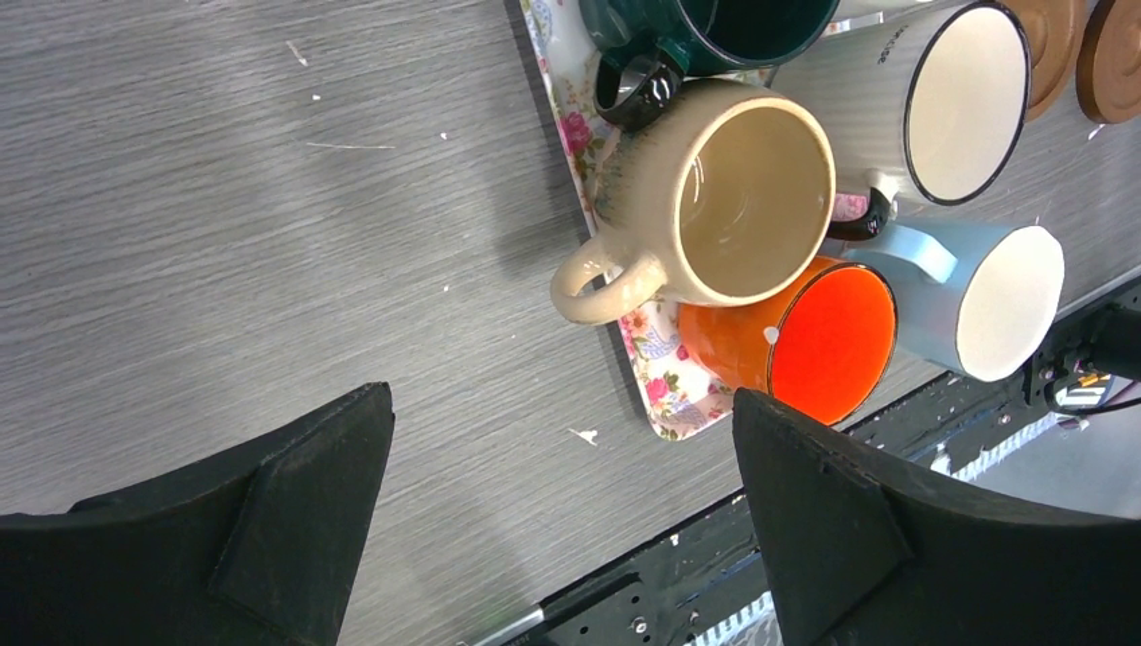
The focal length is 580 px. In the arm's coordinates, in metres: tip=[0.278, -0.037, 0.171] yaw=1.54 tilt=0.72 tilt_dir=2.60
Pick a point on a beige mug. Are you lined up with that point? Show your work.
Beige mug: pixel (715, 182)
Going straight down, the gripper lands at: (438, 287)
Offset right in the picture ≈ 0.136 m
Offset up in the picture ≈ 0.051 m
Picture right, in the arm's axes = (cos(yaw), sin(yaw)) = (cos(1.54), sin(1.54)) = (0.031, 1.000)
Picture up, in the arm's axes = (-sin(yaw), cos(yaw)) = (-1.000, 0.031)
Move = offset right × picture right + offset up × picture up = 0.136 × (0.031, 1.000) + 0.051 × (-1.000, 0.031) = (-0.047, 0.138) m
Goal = tip + move = (0.278, -0.037) + (-0.047, 0.138) = (0.231, 0.101) m
Distance to move = √((-0.047)² + 0.138²) = 0.146 m
Lined up (within 0.02 m)? 0.146 ≥ 0.02, so no
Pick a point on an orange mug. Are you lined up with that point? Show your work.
Orange mug: pixel (802, 346)
Going straight down, the gripper lands at: (438, 287)
Offset right in the picture ≈ 0.156 m
Offset up in the picture ≈ -0.025 m
Picture right, in the arm's axes = (cos(yaw), sin(yaw)) = (cos(1.54), sin(1.54)) = (0.031, 1.000)
Picture up, in the arm's axes = (-sin(yaw), cos(yaw)) = (-1.000, 0.031)
Move = offset right × picture right + offset up × picture up = 0.156 × (0.031, 1.000) + (-0.025) × (-1.000, 0.031) = (0.030, 0.155) m
Goal = tip + move = (0.278, -0.037) + (0.030, 0.155) = (0.308, 0.118) m
Distance to move = √(0.030² + 0.155²) = 0.158 m
Lined up (within 0.02 m)? 0.158 ≥ 0.02, so no
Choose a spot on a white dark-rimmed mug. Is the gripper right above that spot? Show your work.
White dark-rimmed mug: pixel (912, 84)
Going straight down, the gripper lands at: (438, 287)
Offset right in the picture ≈ 0.185 m
Offset up in the picture ≈ 0.093 m
Picture right, in the arm's axes = (cos(yaw), sin(yaw)) = (cos(1.54), sin(1.54)) = (0.031, 1.000)
Picture up, in the arm's axes = (-sin(yaw), cos(yaw)) = (-1.000, 0.031)
Move = offset right × picture right + offset up × picture up = 0.185 × (0.031, 1.000) + 0.093 × (-1.000, 0.031) = (-0.087, 0.188) m
Goal = tip + move = (0.278, -0.037) + (-0.087, 0.188) = (0.191, 0.151) m
Distance to move = √((-0.087)² + 0.188²) = 0.207 m
Lined up (within 0.02 m)? 0.207 ≥ 0.02, so no
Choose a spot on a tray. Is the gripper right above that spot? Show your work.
Tray: pixel (686, 397)
Going straight down, the gripper lands at: (438, 287)
Offset right in the picture ≈ 0.154 m
Offset up in the picture ≈ -0.083 m
Picture right, in the arm's axes = (cos(yaw), sin(yaw)) = (cos(1.54), sin(1.54)) = (0.031, 1.000)
Picture up, in the arm's axes = (-sin(yaw), cos(yaw)) = (-1.000, 0.031)
Move = offset right × picture right + offset up × picture up = 0.154 × (0.031, 1.000) + (-0.083) × (-1.000, 0.031) = (0.088, 0.151) m
Goal = tip + move = (0.278, -0.037) + (0.088, 0.151) = (0.366, 0.114) m
Distance to move = √(0.088² + 0.151²) = 0.175 m
Lined up (within 0.02 m)? 0.175 ≥ 0.02, so no
